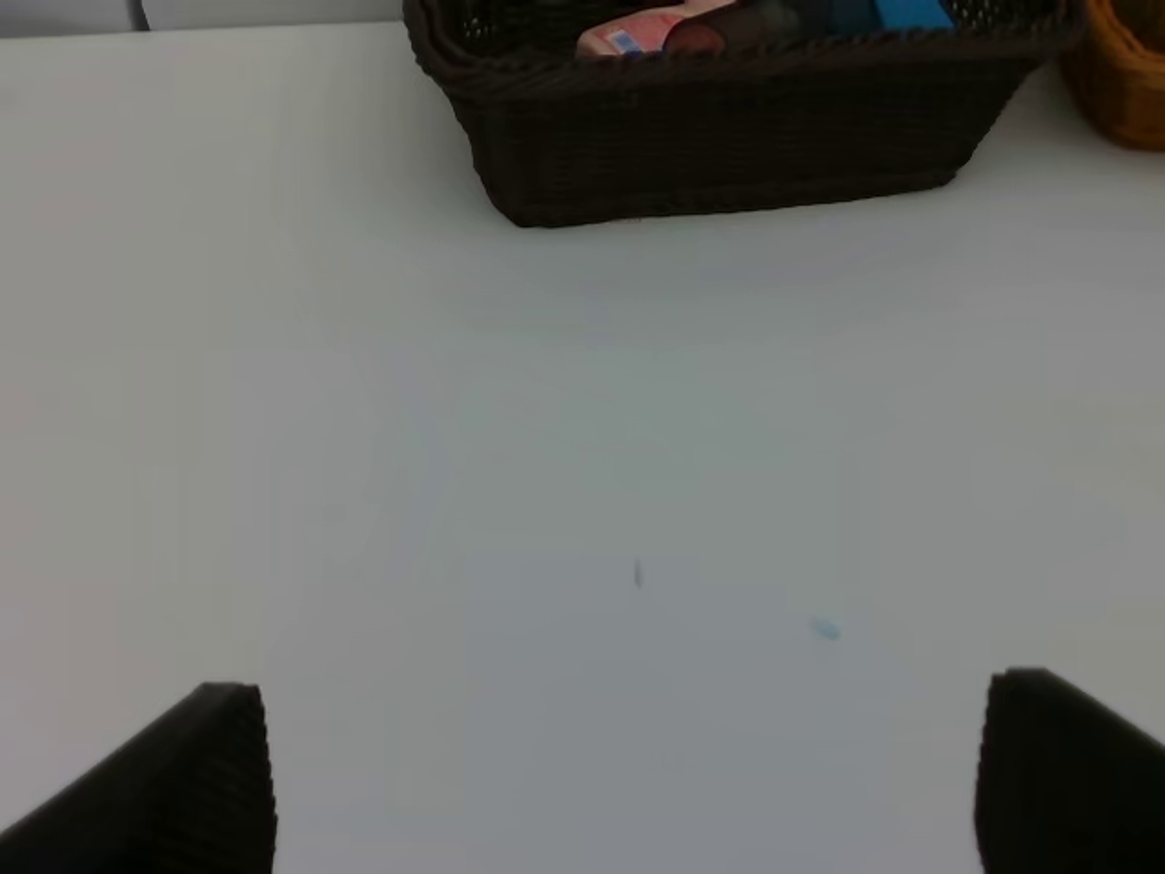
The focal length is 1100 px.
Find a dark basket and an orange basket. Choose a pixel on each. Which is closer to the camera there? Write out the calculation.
Dark basket: pixel (729, 137), depth ≈ 49.4 cm
Orange basket: pixel (1127, 91), depth ≈ 54.7 cm
Depths: 49.4 < 54.7
Closer: dark basket
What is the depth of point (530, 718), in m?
0.384
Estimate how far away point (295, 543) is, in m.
0.424
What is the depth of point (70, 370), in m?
0.473
